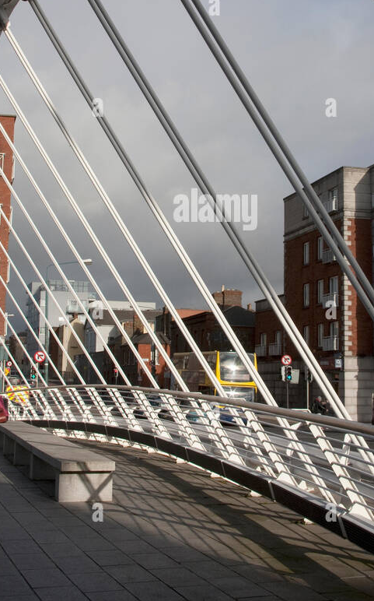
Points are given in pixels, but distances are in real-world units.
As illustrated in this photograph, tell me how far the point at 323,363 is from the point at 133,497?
3697 centimetres

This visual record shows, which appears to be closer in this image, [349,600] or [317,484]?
[349,600]

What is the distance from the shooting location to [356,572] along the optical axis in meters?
6.26

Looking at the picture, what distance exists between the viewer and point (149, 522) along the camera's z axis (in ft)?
26.1

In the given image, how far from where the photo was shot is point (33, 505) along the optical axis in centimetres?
885

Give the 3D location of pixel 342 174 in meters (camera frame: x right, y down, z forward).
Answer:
(7.81, -6.30, 44.16)

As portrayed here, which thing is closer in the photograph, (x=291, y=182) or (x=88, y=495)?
(x=291, y=182)

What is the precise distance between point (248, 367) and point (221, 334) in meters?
47.2

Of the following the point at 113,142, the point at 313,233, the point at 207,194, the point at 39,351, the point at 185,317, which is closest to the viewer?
the point at 207,194

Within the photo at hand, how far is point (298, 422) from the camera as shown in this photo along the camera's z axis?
317 inches

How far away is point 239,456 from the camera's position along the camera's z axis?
9804 millimetres

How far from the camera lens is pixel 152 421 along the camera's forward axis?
43.4ft

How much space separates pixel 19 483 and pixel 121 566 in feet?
14.1

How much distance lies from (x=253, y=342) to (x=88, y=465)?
170ft

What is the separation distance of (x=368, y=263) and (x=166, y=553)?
131ft

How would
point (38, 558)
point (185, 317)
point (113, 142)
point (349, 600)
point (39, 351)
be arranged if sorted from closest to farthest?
point (349, 600) < point (38, 558) < point (113, 142) < point (39, 351) < point (185, 317)

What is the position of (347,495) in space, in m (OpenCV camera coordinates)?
(1.15, 1.39, 6.43)

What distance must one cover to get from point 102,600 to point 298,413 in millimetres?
2393

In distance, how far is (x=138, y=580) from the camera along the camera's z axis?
235 inches

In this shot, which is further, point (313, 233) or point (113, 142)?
point (313, 233)

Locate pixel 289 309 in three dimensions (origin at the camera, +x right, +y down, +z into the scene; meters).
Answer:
(5.61, 0.48, 48.56)

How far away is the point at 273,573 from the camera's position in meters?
6.22

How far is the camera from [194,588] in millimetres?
5808
